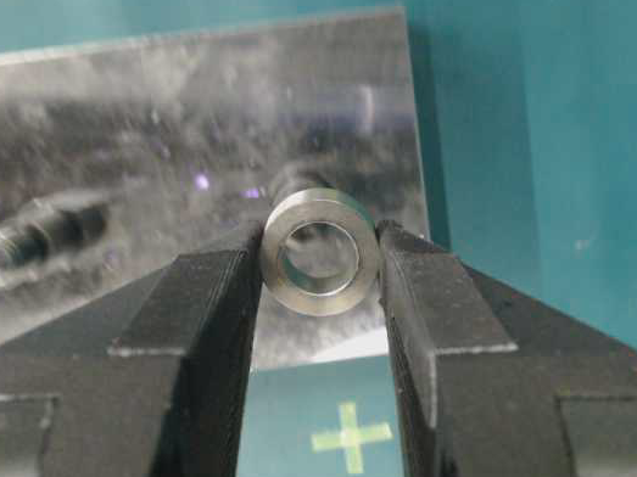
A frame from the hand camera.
Input: For this image, determine the depth of the spot at (344, 316). Measure in cm. Round it.
Output: 23
Input: Give the pixel coordinates of a silver washer. Don't guess: give skip if it isn't shown.
Output: (320, 252)
Input: At which pixel can you see the green cross, and how far away, in cm? Don't guess: give skip if it isn't shown.
Output: (351, 435), 27 cm
